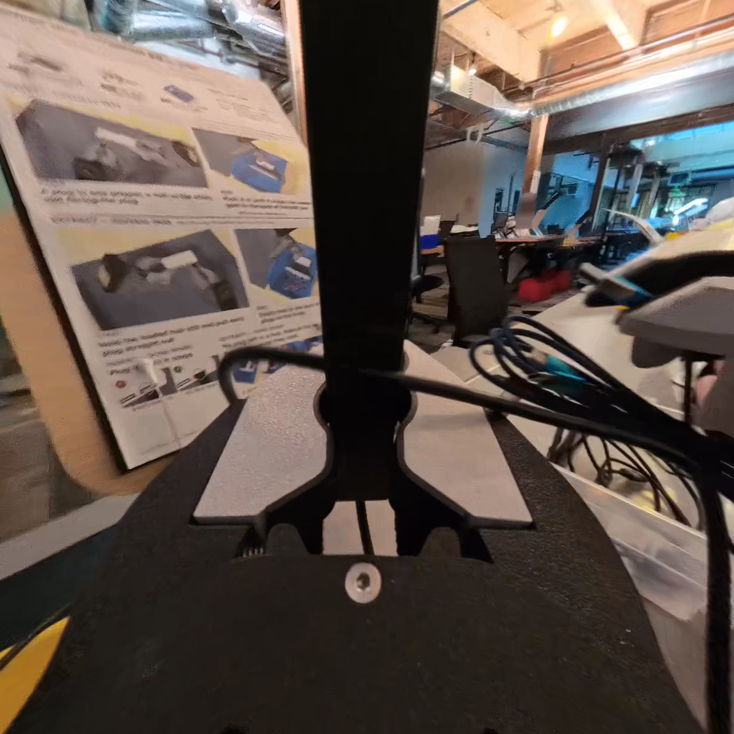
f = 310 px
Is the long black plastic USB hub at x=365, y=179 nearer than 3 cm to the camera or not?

No.

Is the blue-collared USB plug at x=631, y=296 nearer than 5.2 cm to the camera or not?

No.

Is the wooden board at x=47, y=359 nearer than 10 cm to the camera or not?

No.

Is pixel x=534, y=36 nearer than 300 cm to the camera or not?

No.

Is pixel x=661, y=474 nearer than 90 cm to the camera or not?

Yes.

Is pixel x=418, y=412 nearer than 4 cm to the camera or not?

No.

